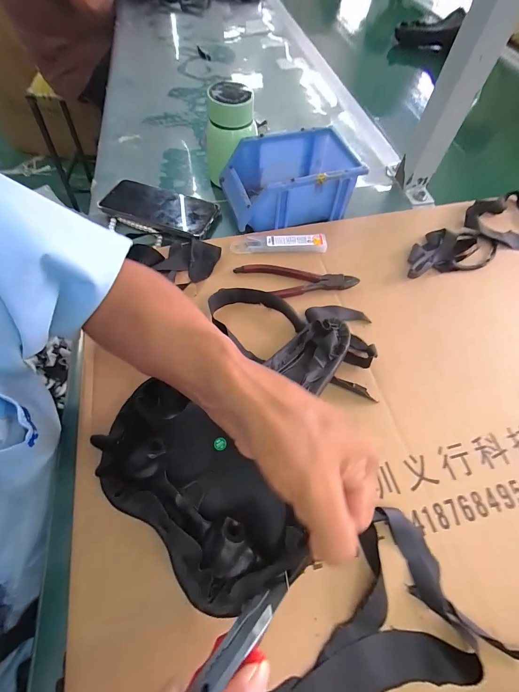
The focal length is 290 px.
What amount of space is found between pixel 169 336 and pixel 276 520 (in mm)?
157

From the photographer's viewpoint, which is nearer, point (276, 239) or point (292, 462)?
point (292, 462)

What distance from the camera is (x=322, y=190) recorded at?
39.3cm

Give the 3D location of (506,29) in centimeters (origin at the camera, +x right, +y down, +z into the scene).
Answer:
(27.8, -35.6, 32.4)

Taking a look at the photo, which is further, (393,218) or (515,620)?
(393,218)

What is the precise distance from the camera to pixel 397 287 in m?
0.367

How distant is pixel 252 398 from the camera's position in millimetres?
149

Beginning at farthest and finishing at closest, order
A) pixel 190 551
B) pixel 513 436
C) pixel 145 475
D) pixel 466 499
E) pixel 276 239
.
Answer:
pixel 276 239 > pixel 513 436 > pixel 466 499 > pixel 145 475 > pixel 190 551

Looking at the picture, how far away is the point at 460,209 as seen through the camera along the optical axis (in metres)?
0.438

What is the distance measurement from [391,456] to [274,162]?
435mm

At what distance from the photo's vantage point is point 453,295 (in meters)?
0.369

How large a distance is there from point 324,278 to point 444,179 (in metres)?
1.076

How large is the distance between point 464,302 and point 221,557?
1.270 ft

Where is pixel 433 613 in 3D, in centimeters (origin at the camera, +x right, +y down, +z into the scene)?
(13.0, 19.9, 21.4)

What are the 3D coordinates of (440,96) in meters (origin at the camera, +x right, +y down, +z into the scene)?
(0.239, -0.329, 0.380)

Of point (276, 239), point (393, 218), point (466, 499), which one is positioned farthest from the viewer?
point (393, 218)

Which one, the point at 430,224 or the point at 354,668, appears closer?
the point at 354,668

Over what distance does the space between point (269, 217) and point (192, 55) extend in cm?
78.8

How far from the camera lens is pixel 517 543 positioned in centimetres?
23.7

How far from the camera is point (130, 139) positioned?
0.550m

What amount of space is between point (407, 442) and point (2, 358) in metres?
0.338

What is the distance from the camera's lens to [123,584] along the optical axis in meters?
0.241

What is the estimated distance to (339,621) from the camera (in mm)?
211
